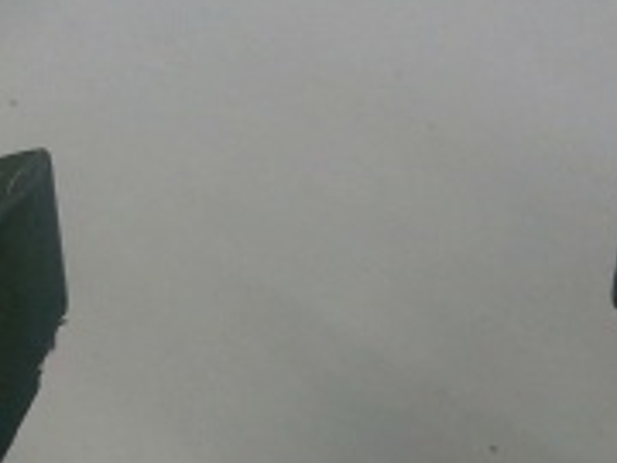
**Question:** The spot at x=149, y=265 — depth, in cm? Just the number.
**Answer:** 17.8

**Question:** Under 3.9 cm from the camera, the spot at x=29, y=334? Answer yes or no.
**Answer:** no

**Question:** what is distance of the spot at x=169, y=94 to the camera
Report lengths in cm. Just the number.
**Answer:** 20.8

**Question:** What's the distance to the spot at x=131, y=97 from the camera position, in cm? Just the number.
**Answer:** 20.8

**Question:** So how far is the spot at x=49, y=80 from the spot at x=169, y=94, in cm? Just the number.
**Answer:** 3.7

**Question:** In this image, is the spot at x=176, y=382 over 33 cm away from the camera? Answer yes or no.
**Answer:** no

